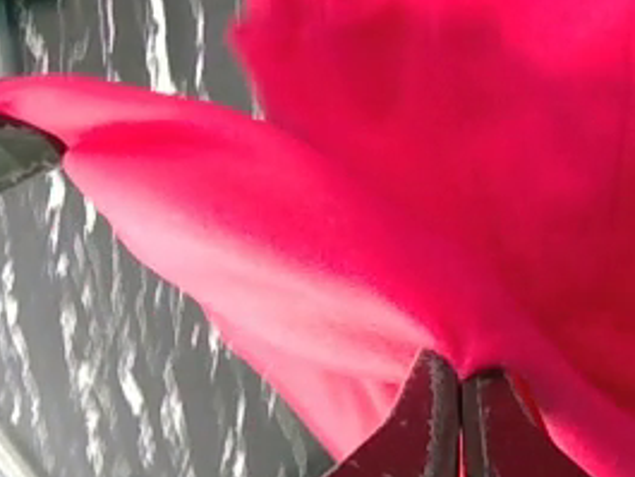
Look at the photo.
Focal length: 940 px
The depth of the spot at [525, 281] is 10.3 inches.
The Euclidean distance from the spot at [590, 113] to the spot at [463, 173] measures 2.0 inches.
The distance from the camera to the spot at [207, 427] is 20.1 inches.
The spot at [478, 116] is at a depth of 10.5 inches.
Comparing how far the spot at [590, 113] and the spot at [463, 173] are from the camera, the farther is the spot at [463, 173].
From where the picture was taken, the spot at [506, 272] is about 10.5 inches away.
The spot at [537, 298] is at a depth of 10.2 inches.
